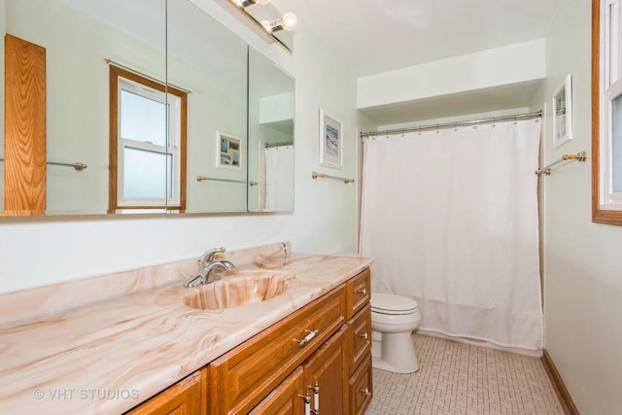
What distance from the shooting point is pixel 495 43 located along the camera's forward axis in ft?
7.27

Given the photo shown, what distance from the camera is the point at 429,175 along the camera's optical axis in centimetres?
266

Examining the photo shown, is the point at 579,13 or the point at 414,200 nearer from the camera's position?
the point at 579,13

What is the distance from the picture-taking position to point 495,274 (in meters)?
2.40

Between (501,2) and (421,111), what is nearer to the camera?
(501,2)

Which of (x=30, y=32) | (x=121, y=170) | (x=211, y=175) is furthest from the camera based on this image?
(x=211, y=175)

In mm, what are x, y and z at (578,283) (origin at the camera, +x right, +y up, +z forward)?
(1332, -377, 1516)

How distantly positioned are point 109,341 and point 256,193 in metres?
1.05

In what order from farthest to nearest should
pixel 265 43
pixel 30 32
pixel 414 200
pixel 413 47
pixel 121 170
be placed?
pixel 414 200 > pixel 413 47 > pixel 265 43 > pixel 121 170 > pixel 30 32

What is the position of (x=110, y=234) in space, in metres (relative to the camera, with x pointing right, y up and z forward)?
(-0.64, -0.09, 0.97)

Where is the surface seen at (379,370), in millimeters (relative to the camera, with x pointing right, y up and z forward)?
(475, -1133, 2113)

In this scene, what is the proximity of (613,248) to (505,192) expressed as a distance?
4.37 feet

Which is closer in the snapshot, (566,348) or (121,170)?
(121,170)

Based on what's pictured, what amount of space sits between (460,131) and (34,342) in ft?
9.18

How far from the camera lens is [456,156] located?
256cm

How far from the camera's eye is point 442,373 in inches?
80.5

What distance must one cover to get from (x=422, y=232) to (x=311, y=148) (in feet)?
4.24

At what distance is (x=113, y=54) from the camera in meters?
0.96

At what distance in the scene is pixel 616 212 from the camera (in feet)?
3.60

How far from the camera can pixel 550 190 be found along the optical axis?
80.8 inches

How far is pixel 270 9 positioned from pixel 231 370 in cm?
170

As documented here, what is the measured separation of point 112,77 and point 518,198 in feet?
8.63

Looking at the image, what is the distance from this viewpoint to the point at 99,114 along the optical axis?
925 mm
